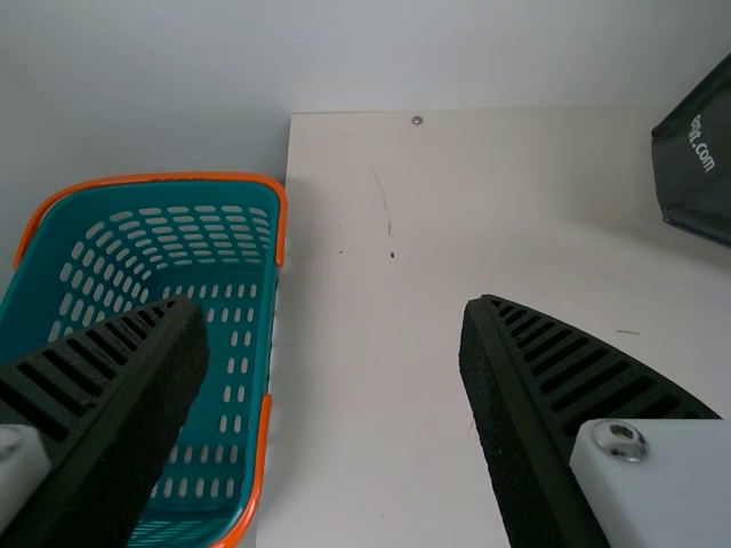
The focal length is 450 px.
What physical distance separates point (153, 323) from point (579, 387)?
0.09m

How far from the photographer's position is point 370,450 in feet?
1.33

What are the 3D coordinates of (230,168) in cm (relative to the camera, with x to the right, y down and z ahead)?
(-21.2, -15.5, 69.7)

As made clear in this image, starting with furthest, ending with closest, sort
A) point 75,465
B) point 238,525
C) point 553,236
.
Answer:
point 553,236 > point 238,525 > point 75,465

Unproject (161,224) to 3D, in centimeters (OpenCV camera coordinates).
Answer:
(-25.3, -5.3, 55.1)

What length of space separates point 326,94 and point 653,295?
1.483 ft

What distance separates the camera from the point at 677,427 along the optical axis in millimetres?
68

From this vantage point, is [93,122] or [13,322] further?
[93,122]

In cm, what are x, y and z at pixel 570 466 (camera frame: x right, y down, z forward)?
(3.2, 3.1, 6.9)

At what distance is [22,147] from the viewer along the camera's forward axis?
1.823ft

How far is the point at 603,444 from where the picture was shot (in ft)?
0.21

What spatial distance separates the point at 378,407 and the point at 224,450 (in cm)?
22.8

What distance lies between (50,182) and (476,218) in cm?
56.6

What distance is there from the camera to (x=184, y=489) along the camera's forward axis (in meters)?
0.51

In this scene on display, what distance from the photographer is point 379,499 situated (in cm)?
38.8

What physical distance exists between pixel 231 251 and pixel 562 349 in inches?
22.32

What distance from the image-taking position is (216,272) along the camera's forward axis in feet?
2.10

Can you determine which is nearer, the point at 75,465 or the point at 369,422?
the point at 75,465

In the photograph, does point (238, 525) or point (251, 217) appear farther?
point (251, 217)

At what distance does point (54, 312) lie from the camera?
456 millimetres

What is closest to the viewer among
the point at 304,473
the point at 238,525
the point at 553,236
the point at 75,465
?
the point at 75,465

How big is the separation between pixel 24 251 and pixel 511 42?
1.875 feet

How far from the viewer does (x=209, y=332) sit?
60.3 cm
